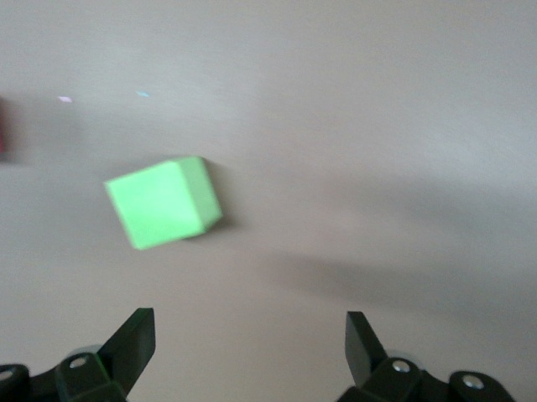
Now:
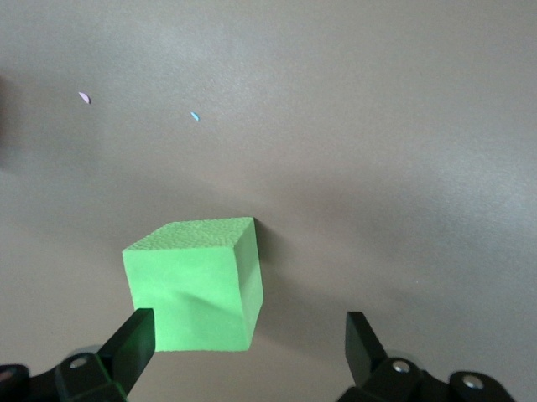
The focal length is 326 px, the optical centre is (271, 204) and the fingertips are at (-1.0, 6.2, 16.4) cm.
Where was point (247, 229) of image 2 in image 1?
[194, 160]
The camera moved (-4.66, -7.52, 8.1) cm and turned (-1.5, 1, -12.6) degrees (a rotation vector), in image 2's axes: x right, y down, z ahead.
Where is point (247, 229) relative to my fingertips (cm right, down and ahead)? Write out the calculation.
Same point in image 1: (194, 160)
Lens distortion: small
Corrected for the turn = (194, 160) rotated by (1.5, -1, 12.6) degrees = (200, 135)
Shift in y = 135 - 229 = -94 px
Pixels from centre = 135 - 204 = -69 px
Depth = (focal length · move down - pixels from centre · move ahead) / shift = (326 · (-7.52) - (-69) · 8.1) / (-94) = (-2451.52 - (-558.9)) / (-94) = -1892.62 / (-94) = 20.1 cm
Right of the camera = (x - centre x) · depth / focal length = (247 - 271) · 20.1 / 326 = -1.5 cm
Down from the camera = (y - centre y) · depth / focal length = (229 - 204) · 20.1 / 326 = 1.5 cm
Offset = (right, down, depth) - fingertips = (-1.5, 1.5, 20.1) - (-1.0, 6.2, 16.4) = (-0.5, -4.7, 3.7) cm
Between the fingers? no
